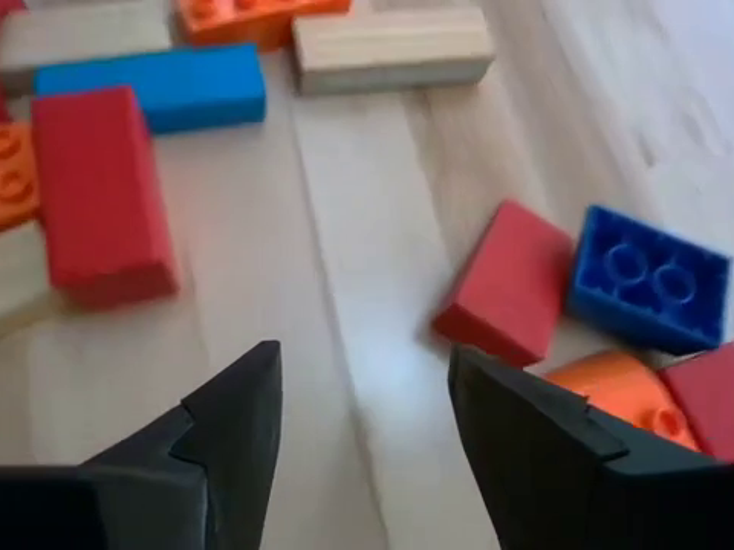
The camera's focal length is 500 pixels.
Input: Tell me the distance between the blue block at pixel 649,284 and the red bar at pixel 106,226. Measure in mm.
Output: about 162 millimeters
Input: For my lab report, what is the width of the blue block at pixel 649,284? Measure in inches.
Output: about 1.9 inches
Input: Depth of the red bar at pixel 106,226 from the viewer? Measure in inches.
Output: about 5.3 inches
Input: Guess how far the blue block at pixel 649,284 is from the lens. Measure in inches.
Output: about 6.0 inches
